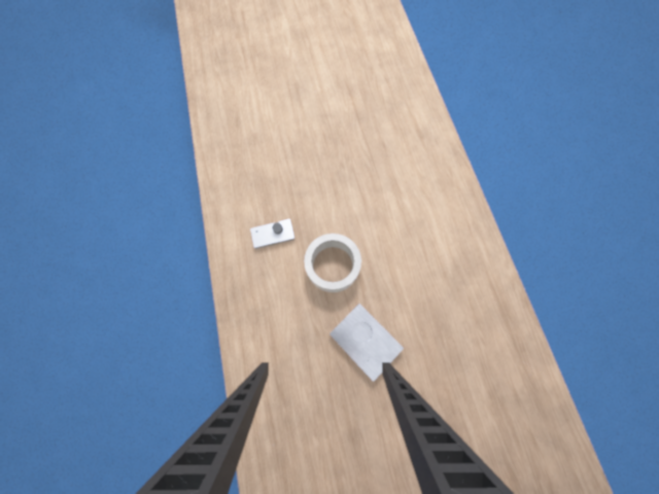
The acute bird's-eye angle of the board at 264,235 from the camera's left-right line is 14 degrees.
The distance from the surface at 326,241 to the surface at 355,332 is 6.7 in.
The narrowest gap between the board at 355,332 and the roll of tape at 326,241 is 1.4 in.
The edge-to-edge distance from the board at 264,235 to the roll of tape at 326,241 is 1.6 in.
